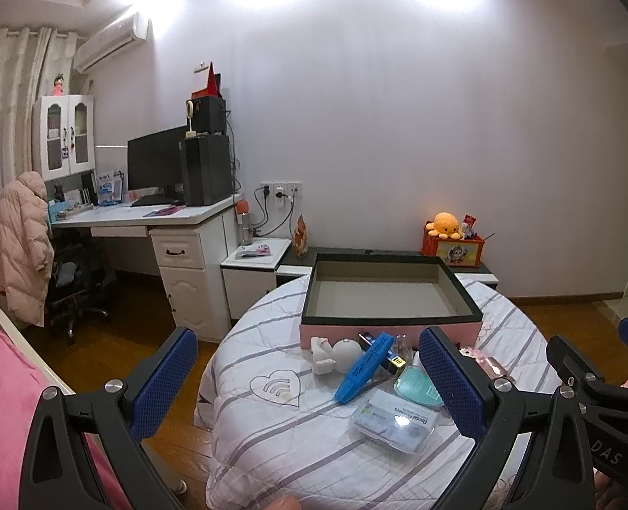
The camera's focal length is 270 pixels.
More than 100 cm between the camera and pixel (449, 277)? Nope.
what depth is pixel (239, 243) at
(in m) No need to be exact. About 1.55 m.
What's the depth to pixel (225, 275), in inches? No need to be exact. About 54 in.
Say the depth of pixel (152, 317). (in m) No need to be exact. About 1.56 m.
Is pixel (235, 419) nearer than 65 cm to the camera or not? Yep.
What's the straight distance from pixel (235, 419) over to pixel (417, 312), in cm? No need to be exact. About 35 cm.
